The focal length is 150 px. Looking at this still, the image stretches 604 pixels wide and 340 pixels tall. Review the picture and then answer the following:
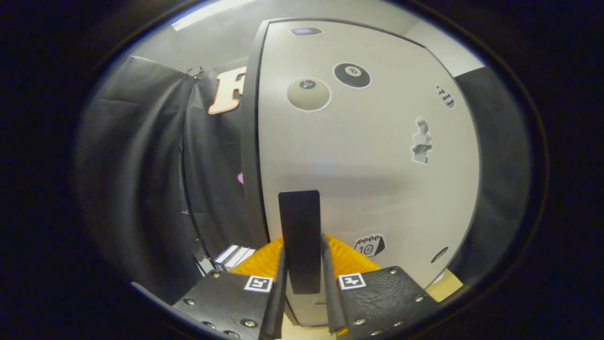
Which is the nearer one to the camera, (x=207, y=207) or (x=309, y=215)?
(x=309, y=215)

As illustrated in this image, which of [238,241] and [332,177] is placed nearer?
[332,177]

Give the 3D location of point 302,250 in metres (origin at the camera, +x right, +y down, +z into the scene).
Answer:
(-0.002, 0.068, 0.110)

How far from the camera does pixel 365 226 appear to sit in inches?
6.07

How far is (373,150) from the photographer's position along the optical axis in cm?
14.6

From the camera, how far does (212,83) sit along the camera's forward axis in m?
0.593

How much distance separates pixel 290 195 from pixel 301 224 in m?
0.026

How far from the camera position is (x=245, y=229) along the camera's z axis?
0.636 metres

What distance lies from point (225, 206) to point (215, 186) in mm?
114

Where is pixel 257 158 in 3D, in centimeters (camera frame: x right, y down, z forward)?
(-4.5, -1.9, 14.2)

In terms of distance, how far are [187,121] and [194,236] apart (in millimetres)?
728

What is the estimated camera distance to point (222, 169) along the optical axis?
2.050 feet

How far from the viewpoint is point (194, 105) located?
23.69 inches

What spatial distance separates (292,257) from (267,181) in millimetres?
82

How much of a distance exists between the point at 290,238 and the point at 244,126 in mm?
128

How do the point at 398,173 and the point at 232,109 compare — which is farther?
the point at 232,109

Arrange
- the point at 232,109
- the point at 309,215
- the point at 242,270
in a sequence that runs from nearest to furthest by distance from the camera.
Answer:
the point at 242,270
the point at 309,215
the point at 232,109

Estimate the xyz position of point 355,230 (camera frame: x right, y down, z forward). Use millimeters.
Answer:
(55, 68, 153)

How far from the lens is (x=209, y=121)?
60.8cm

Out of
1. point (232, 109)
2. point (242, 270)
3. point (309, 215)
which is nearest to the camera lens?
point (242, 270)

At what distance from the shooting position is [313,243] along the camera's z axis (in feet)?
0.361

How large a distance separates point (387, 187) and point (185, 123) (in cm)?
93.1

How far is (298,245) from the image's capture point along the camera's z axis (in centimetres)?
11.0
